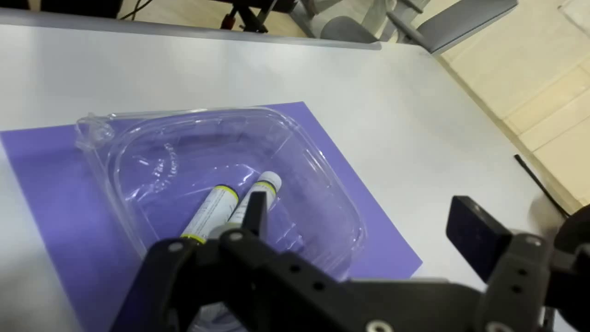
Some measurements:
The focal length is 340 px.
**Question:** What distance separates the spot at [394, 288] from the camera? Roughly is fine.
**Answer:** 9 centimeters

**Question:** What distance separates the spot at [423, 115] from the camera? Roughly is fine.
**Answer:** 71 centimeters

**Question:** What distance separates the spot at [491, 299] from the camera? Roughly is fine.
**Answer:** 8 centimeters

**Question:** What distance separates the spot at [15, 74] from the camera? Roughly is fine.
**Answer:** 26 centimeters

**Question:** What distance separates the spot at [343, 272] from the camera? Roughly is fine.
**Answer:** 32 centimeters

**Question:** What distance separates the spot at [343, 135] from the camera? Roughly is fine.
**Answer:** 47 centimeters

